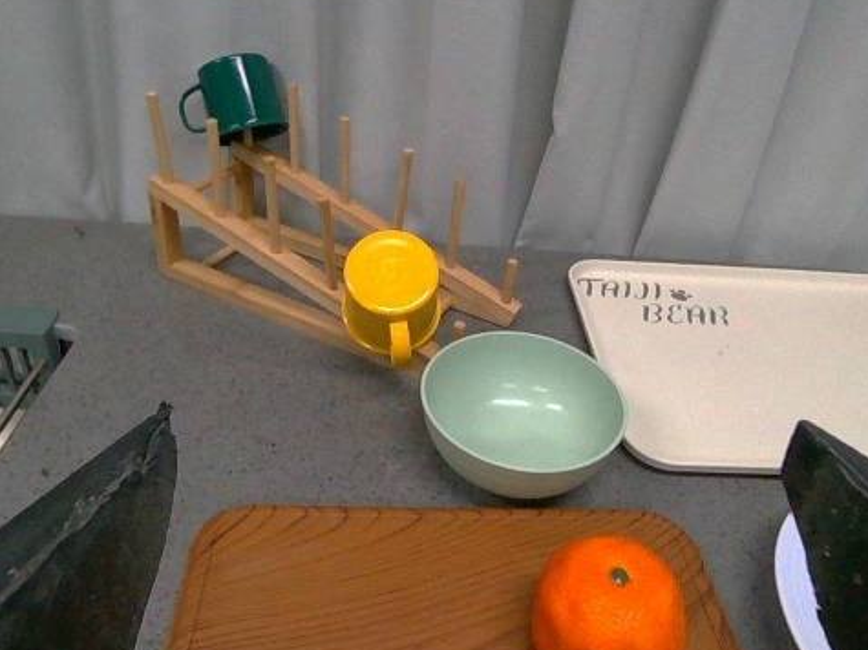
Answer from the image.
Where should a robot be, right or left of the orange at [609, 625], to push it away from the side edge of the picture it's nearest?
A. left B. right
B
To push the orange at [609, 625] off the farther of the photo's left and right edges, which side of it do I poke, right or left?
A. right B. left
A
